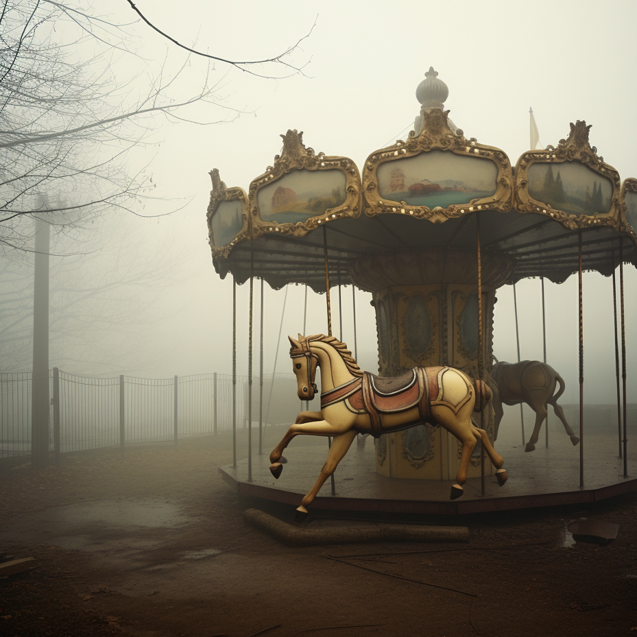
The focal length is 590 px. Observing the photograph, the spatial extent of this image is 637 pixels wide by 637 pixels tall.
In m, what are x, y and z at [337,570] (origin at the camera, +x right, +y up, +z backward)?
(0.20, -2.69, -6.27)

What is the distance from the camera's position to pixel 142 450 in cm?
1873

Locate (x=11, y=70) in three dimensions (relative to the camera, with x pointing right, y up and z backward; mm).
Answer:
(-3979, 3225, -7592)

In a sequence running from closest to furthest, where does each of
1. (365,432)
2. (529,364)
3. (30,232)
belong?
1. (365,432)
2. (529,364)
3. (30,232)

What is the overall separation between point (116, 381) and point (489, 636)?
18820mm

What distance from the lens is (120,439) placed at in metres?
18.1

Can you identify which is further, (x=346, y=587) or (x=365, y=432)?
(x=365, y=432)

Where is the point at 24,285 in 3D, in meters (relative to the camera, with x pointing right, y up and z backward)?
(-12.51, 1.40, -24.93)

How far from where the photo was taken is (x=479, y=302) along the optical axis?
7.64 m

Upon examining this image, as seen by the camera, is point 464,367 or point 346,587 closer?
point 346,587

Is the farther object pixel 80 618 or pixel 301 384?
pixel 301 384

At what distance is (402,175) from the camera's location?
25.0 ft

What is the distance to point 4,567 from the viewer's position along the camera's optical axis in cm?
611

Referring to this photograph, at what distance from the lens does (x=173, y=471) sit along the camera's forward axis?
1450 centimetres

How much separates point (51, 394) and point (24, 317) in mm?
6716

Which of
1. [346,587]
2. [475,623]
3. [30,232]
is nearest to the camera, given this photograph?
[475,623]

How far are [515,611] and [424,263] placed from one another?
5784 mm

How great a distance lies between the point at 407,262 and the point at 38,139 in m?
6.06

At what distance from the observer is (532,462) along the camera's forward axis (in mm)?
10729

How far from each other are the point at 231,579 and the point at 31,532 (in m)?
4.06

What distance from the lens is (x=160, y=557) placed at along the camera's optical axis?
275 inches

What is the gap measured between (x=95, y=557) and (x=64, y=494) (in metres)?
5.53

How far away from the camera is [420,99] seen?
10.4 metres
